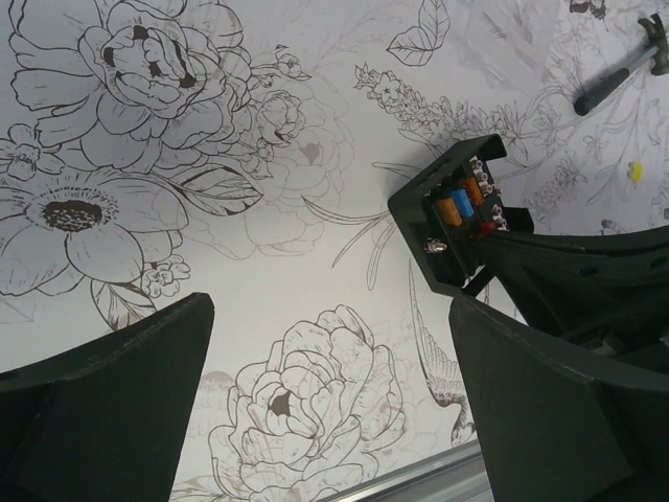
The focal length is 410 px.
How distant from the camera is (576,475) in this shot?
0.241 feet

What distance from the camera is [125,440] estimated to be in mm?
90

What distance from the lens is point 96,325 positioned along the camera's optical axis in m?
0.20

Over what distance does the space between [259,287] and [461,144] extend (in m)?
0.18

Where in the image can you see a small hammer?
(606, 87)

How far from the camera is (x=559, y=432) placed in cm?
7.8

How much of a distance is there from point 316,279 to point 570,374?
189 mm

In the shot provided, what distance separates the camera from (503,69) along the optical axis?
1.068ft

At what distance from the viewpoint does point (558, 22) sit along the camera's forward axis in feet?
1.17

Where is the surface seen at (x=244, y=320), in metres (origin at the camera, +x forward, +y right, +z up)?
(0.233, -0.052, -0.039)

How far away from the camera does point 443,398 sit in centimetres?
32.0

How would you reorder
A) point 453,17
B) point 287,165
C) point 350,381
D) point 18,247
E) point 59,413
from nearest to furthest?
point 59,413, point 18,247, point 287,165, point 350,381, point 453,17

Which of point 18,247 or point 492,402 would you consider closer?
point 492,402

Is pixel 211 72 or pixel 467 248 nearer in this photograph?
pixel 211 72

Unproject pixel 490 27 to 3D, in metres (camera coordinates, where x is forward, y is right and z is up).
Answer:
(0.315, 0.121, 0.174)

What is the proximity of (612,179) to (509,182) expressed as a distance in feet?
0.54

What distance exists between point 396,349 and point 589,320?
0.12 metres

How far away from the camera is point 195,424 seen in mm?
224
